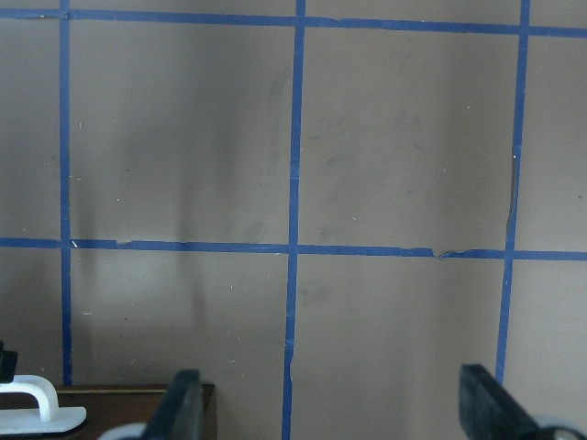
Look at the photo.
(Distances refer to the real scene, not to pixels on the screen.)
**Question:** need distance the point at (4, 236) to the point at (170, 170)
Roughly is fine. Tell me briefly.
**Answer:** 194 mm

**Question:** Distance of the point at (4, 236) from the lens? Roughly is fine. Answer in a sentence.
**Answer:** The point at (4, 236) sits about 456 mm away.

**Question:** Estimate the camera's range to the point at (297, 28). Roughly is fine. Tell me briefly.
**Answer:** Looks like 443 mm.

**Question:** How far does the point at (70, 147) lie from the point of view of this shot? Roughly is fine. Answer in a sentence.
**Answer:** I'd say 449 mm.

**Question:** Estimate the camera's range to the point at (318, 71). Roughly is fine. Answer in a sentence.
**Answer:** The point at (318, 71) sits about 448 mm away.

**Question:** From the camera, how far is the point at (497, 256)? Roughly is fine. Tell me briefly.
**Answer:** Depth: 470 mm.

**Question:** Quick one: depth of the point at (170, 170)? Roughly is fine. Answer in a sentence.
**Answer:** The point at (170, 170) sits about 454 mm away.

